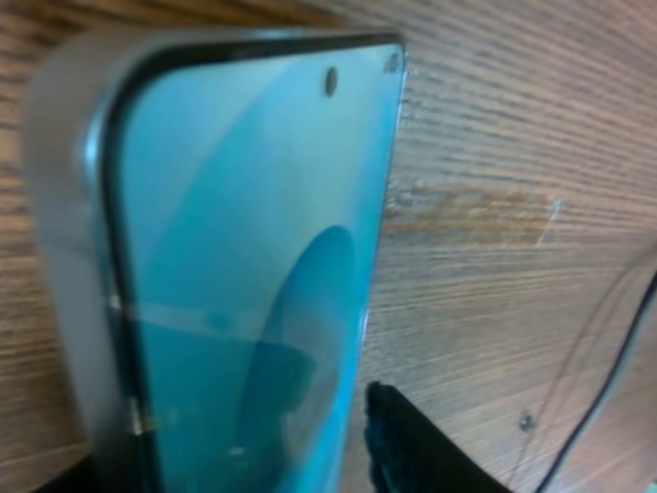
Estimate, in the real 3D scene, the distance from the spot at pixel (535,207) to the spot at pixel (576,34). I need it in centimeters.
Going straight from the spot at pixel (535,207) to the spot at pixel (576,34) covers 4.9 centimeters.

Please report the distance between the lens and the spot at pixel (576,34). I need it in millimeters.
The spot at pixel (576,34) lies at roughly 118 millimeters from the camera.

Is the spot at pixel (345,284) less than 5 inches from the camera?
yes

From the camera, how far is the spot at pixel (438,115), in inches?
From the lens, the spot at pixel (438,115) is about 4.0 inches away.

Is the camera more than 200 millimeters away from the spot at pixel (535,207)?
no

